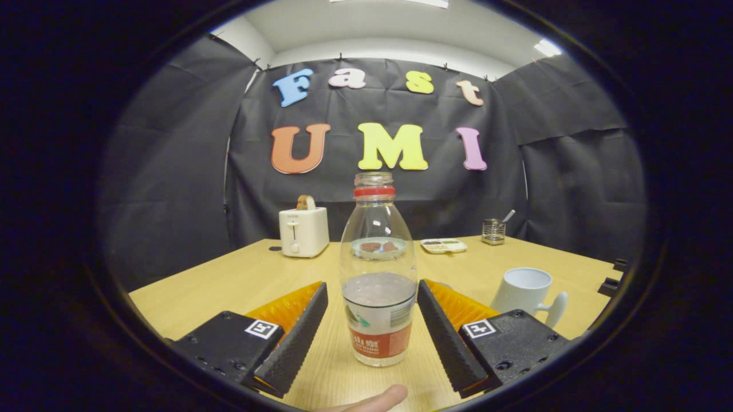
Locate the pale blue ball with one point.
No pale blue ball in view, so I can't say.

